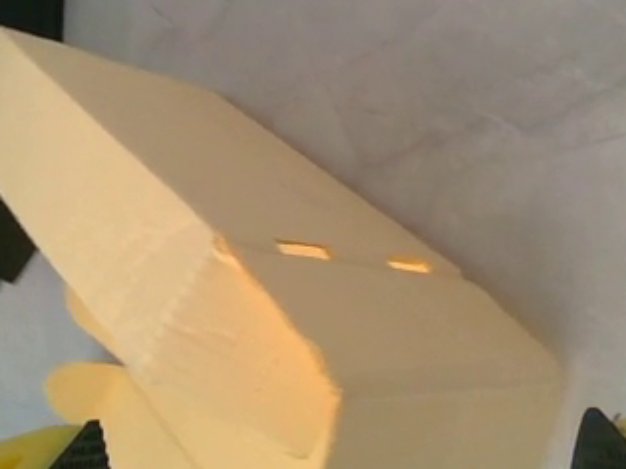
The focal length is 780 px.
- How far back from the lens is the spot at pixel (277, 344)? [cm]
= 16.1
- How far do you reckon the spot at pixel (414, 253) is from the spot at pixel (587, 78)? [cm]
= 7.3
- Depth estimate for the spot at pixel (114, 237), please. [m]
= 0.197
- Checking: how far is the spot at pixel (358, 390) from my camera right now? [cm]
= 15.3
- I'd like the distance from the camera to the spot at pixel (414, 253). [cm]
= 24.2
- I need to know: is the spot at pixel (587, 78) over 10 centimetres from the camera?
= Yes
